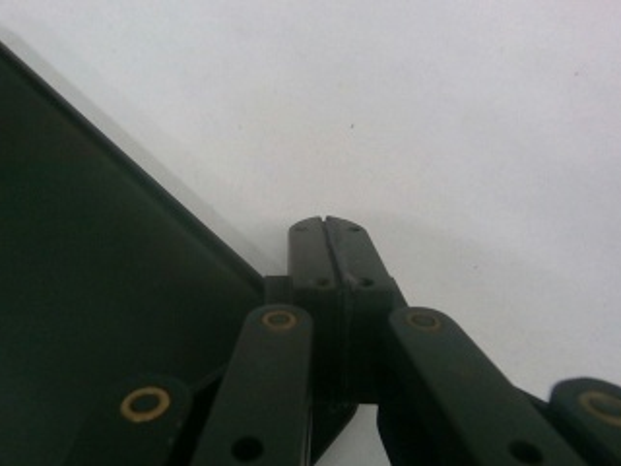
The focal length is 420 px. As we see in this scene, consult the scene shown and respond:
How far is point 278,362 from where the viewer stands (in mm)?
62

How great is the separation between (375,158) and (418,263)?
3.2cm

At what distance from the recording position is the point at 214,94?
0.125 metres

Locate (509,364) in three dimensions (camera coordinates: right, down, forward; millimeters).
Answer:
(51, 34, 113)

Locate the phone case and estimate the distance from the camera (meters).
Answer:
(68, 292), 0.104 meters

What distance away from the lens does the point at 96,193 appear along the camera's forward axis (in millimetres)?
109

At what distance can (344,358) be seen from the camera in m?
0.078

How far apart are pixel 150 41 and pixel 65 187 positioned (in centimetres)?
5.3

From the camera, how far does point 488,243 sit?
119 millimetres

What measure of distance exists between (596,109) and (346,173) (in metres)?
0.076

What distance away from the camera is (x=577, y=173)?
0.124 meters

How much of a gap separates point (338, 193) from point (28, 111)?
0.299 ft

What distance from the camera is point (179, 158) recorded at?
12.1 cm

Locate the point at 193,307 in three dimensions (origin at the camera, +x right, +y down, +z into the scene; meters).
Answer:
(-0.030, 0.019, 0.105)

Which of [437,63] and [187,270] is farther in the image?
[437,63]

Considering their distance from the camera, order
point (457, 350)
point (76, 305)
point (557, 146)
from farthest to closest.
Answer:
point (557, 146) > point (76, 305) > point (457, 350)

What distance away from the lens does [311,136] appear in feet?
0.405

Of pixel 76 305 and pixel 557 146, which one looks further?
pixel 557 146
